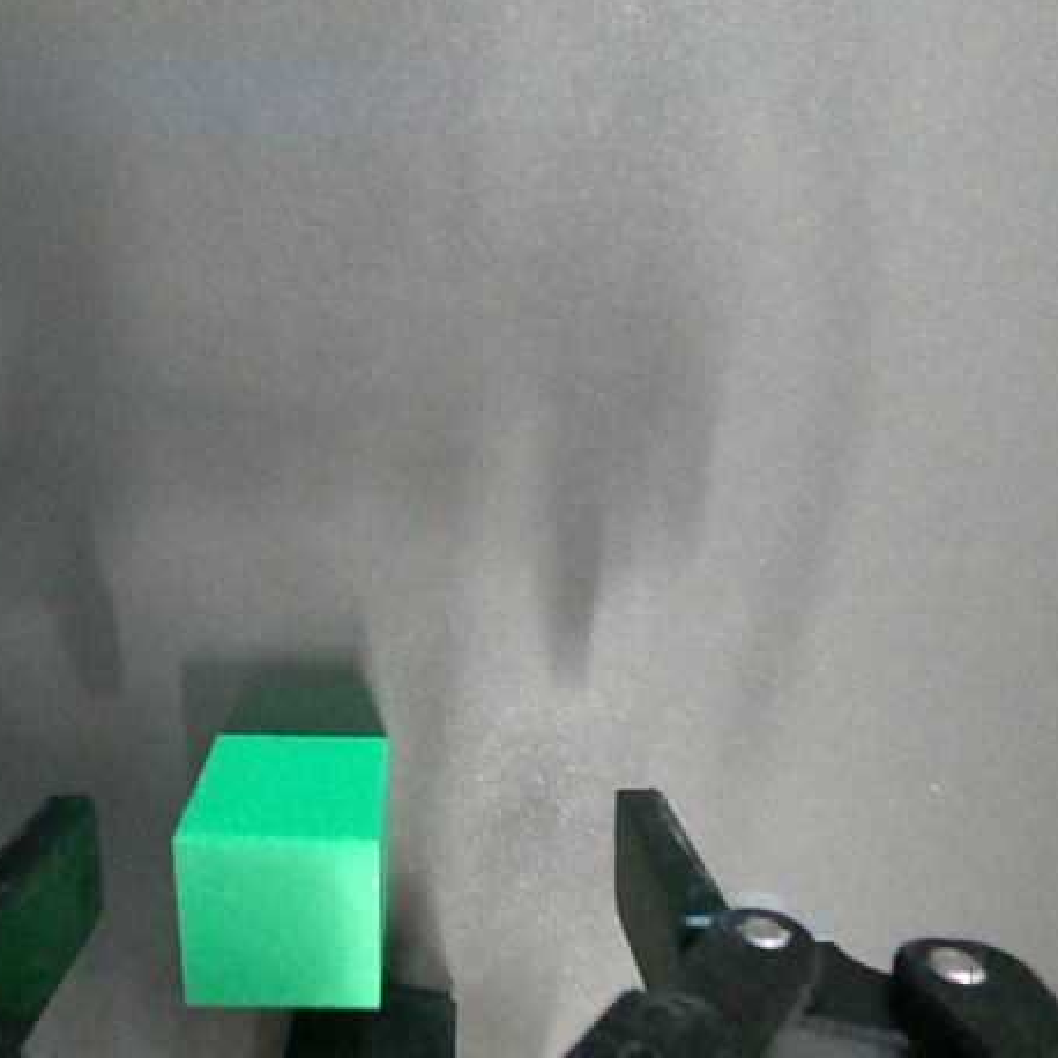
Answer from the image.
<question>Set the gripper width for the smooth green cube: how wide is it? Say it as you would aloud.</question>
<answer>three centimetres</answer>
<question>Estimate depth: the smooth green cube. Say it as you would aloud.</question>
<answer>fifteen centimetres</answer>
